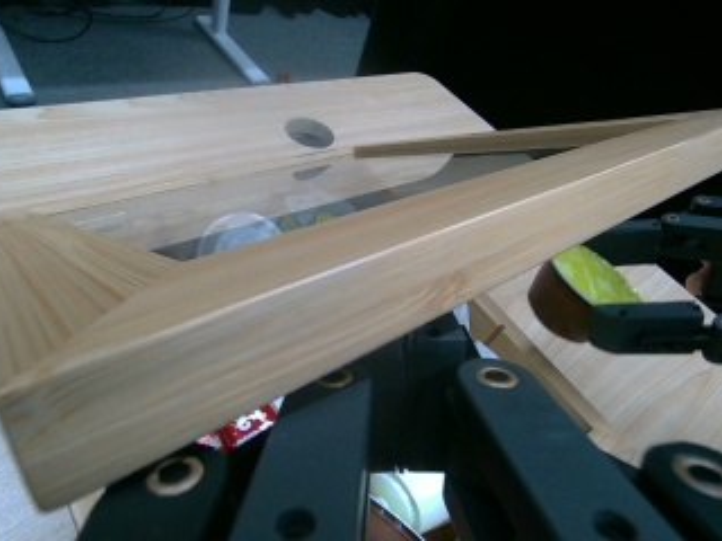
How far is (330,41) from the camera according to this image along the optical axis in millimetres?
2333

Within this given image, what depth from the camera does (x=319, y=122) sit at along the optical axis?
0.496m

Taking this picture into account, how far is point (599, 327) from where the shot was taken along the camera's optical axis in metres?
0.211

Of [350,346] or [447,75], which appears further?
[447,75]

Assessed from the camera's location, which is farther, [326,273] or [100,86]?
[100,86]

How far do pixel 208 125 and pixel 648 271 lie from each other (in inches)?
17.78

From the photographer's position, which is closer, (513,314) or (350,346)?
(350,346)

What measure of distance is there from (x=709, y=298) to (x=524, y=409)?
24.9 centimetres

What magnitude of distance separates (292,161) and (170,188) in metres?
0.115

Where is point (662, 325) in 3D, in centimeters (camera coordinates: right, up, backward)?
(11.9, -2.2, -20.0)

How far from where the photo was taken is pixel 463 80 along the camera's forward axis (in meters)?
1.125

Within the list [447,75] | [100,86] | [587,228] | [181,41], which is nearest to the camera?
[587,228]

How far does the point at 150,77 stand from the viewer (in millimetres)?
1678

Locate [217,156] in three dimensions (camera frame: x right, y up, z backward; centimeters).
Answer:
(-12.3, 9.7, -41.1)

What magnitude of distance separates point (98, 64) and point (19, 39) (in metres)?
0.265

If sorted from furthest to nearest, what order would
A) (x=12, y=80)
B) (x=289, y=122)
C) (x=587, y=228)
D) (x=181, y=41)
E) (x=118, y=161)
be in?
(x=181, y=41) > (x=12, y=80) > (x=289, y=122) > (x=118, y=161) > (x=587, y=228)

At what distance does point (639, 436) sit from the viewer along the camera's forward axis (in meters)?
0.357

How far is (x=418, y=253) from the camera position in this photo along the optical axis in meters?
0.073

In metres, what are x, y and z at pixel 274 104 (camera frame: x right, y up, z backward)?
(-0.089, 0.168, -0.493)

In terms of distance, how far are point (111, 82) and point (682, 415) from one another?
1.783 m

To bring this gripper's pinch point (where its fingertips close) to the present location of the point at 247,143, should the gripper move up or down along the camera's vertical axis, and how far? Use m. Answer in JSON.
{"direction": "up", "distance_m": 0.122}

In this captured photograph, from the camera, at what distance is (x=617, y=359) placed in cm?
40.4

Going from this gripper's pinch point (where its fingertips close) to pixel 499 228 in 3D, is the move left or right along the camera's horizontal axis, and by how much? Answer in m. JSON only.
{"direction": "right", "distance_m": 0.020}

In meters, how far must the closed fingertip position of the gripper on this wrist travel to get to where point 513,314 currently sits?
0.310

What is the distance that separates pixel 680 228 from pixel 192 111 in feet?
1.278

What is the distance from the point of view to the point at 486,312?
0.920 ft

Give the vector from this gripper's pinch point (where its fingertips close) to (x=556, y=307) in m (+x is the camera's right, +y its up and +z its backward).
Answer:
(0.084, -0.009, -0.112)
